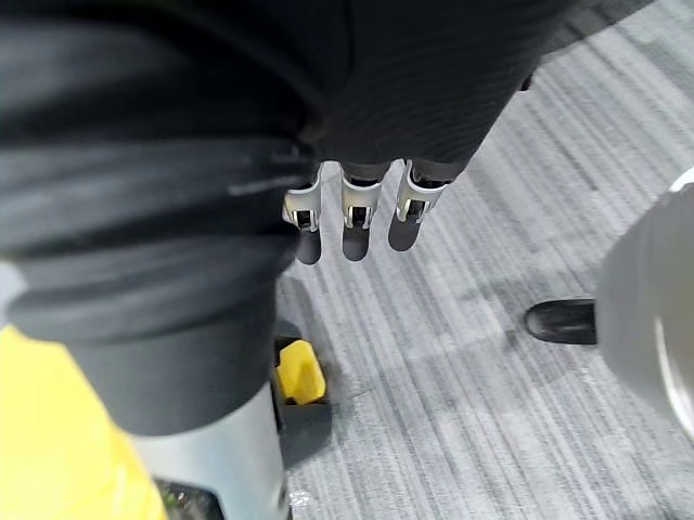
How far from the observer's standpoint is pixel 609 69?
1.908 ft

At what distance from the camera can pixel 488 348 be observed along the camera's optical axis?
562 mm

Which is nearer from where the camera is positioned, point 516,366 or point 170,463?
point 170,463

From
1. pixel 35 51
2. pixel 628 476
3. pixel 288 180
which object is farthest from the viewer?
pixel 628 476

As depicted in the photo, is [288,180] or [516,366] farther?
[516,366]

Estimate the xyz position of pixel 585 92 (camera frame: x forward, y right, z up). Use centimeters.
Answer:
(59.0, 45.0, 32.8)

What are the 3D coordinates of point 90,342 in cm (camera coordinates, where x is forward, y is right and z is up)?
(5.1, -3.8, -1.1)

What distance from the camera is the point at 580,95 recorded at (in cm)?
59.2

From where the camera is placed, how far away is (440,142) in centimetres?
7.8

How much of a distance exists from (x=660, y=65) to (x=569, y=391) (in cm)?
58.0

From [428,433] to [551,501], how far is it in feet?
0.634

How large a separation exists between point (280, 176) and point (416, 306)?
0.595 metres

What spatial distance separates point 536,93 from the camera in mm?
626

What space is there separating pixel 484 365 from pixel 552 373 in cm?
9.9

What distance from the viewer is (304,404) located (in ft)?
2.022

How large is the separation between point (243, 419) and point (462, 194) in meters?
0.655

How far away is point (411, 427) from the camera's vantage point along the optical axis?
0.584 m

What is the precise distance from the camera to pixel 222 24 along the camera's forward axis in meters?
0.042

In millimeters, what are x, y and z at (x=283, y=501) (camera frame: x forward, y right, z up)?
(80, -13, -56)

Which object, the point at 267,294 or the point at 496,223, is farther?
the point at 496,223

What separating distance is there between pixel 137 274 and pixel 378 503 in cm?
67.6

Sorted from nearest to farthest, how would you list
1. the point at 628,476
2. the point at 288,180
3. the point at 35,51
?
the point at 35,51 < the point at 288,180 < the point at 628,476

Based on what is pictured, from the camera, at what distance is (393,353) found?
62.4cm
